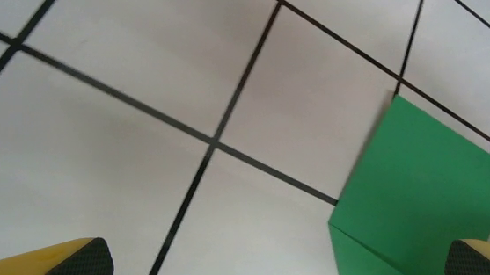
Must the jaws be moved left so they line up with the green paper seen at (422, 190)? nope
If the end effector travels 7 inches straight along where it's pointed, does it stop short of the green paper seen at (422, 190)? nope
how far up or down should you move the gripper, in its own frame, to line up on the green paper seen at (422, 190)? down by 2.7 inches
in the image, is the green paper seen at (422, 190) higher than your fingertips yep
